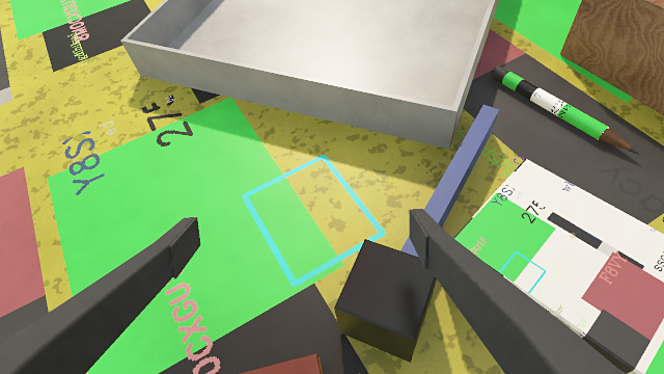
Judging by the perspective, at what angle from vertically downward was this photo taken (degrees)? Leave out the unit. 36
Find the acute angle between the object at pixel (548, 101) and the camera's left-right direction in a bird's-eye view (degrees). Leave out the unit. 52
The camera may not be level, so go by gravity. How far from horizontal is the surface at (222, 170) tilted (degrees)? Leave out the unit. 0
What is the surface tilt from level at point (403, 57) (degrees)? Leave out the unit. 0
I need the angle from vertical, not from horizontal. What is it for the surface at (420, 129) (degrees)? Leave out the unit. 0
